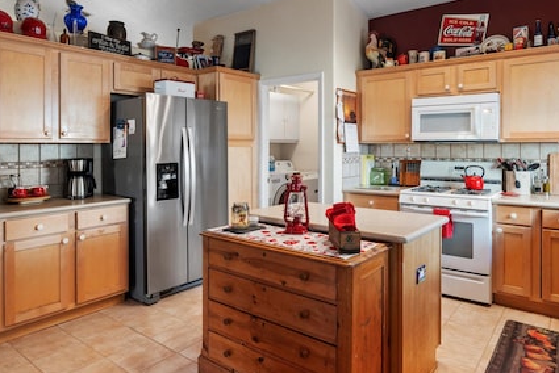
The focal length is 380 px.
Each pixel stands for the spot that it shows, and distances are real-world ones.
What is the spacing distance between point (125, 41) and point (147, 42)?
0.31 m

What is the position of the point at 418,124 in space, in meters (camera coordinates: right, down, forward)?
(1.41, -0.64, 3.76)

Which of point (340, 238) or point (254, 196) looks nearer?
point (340, 238)

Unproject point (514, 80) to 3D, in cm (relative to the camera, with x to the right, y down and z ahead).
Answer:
(210, -95, 329)

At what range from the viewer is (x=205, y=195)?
3.68 metres

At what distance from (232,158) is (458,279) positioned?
2422 millimetres

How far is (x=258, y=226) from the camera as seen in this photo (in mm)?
2203

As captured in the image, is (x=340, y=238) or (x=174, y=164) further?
(x=174, y=164)

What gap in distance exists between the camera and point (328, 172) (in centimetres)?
382

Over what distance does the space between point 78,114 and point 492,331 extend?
145 inches

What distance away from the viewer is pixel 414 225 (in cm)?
206

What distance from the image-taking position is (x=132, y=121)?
10.6 feet

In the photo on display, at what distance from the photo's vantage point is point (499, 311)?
3.18 m

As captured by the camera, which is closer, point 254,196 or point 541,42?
point 541,42

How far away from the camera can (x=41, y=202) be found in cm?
307

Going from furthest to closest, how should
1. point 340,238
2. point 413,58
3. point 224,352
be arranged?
point 413,58
point 224,352
point 340,238

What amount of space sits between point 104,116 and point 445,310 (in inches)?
133

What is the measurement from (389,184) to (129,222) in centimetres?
274

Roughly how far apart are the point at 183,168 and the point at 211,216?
59 centimetres

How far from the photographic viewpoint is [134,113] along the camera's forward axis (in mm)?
3204

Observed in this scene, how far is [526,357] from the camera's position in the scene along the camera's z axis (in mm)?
2508

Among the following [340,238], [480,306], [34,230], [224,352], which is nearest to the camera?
[340,238]

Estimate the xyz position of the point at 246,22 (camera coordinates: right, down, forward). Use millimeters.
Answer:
(-383, -1927, 4287)
